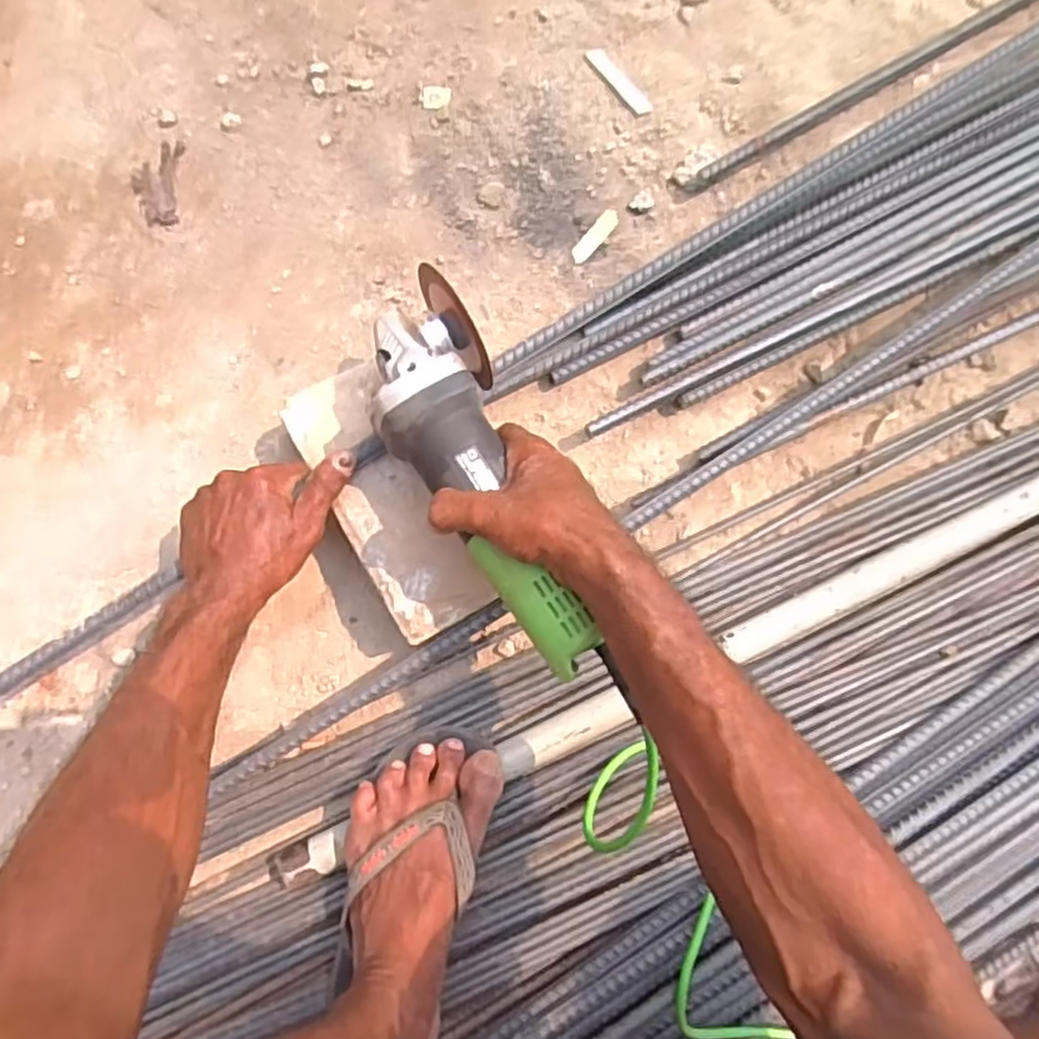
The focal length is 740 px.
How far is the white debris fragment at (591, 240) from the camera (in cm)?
65.4
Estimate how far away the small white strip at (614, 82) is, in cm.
65.2
